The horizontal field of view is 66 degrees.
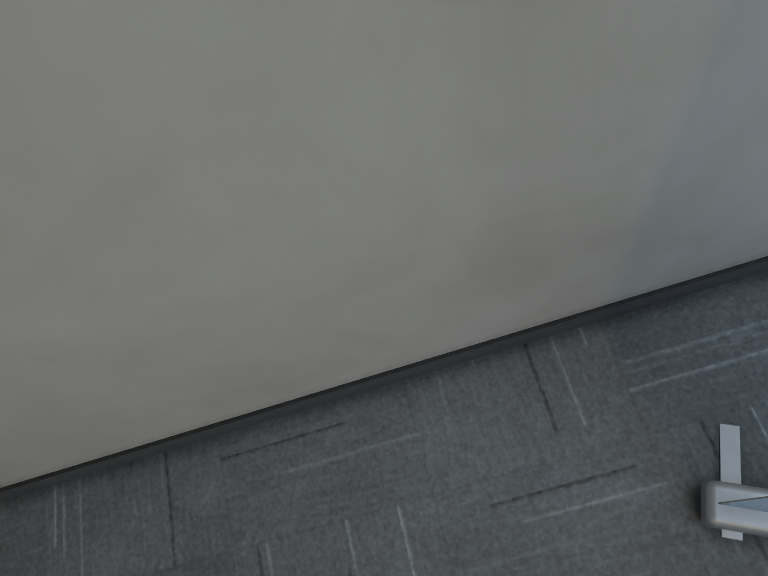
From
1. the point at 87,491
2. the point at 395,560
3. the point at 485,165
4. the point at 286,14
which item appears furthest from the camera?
the point at 87,491

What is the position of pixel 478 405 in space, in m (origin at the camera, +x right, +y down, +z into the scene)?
(0.222, 0.277, 1.381)

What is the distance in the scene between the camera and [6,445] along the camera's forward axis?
1.197 meters

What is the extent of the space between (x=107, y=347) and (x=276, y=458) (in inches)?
25.13

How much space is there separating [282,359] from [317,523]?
0.461 m

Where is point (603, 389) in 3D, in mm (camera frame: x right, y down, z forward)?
(500, 231, 1337)

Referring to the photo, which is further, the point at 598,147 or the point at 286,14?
the point at 598,147

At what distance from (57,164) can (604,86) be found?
557 mm

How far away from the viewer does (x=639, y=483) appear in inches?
49.26

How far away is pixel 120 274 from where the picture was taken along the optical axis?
733 mm

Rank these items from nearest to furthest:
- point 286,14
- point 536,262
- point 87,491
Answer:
point 286,14
point 536,262
point 87,491

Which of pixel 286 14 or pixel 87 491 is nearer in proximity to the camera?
pixel 286 14

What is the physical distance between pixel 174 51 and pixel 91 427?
1.002 meters

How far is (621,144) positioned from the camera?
74.5 centimetres

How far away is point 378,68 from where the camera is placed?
532 mm

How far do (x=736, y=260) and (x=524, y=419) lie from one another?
0.576 metres

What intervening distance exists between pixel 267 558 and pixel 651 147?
117.0 centimetres

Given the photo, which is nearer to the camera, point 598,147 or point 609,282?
point 598,147

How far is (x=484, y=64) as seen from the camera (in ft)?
1.838

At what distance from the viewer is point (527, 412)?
1352 mm

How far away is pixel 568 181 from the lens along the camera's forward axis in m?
0.796

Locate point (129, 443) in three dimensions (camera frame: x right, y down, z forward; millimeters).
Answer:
(-605, 370, 1395)

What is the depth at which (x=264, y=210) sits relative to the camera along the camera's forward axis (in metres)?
0.686
